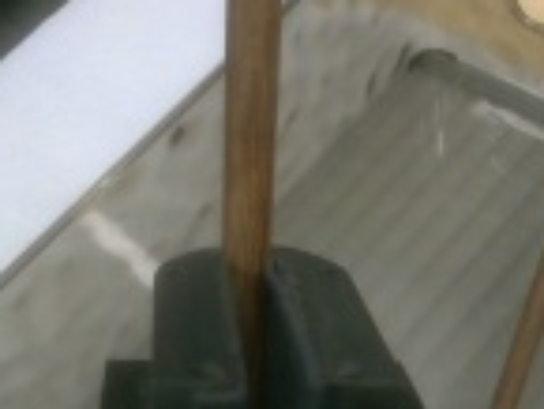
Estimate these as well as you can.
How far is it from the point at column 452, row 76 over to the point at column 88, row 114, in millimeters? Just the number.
147

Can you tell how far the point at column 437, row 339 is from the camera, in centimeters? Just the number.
26.1

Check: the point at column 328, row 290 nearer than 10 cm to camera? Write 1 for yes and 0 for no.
1

